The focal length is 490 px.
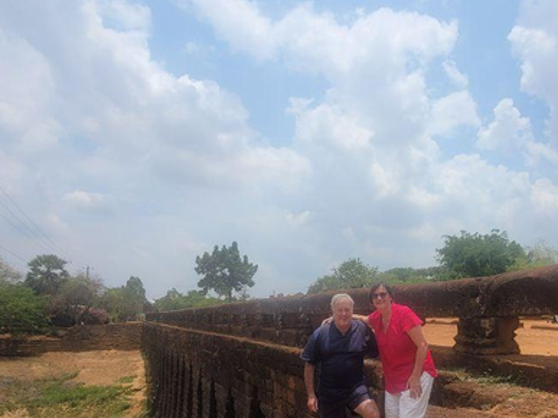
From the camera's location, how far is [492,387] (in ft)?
12.5

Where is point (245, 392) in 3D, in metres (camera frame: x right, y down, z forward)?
(-0.56, 3.52, 9.27)

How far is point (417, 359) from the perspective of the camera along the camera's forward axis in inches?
116

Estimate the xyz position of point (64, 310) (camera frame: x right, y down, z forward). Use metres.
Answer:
(-16.61, 8.38, 42.46)

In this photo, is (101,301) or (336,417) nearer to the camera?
(336,417)

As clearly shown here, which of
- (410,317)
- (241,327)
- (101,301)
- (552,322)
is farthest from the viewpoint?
(101,301)

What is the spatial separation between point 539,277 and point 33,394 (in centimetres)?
2826

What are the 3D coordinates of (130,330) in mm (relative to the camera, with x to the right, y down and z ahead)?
(-10880, 9506, 39427)

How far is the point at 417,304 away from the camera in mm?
5254

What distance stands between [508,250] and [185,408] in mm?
18112

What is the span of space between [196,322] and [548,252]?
3798 cm

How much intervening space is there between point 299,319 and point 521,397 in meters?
4.80

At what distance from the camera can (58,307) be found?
43.9 metres

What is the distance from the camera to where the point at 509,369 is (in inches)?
158

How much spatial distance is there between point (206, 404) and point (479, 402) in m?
10.1

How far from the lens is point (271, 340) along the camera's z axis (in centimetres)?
938

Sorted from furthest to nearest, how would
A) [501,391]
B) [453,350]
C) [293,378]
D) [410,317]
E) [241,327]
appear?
[241,327] → [293,378] → [453,350] → [501,391] → [410,317]

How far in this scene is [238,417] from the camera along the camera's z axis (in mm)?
9887

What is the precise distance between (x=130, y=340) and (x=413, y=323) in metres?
39.2

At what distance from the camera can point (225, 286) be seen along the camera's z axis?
68.0 meters

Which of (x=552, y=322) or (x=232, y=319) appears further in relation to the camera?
(x=552, y=322)

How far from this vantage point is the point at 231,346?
1058cm

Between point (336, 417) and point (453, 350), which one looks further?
point (453, 350)
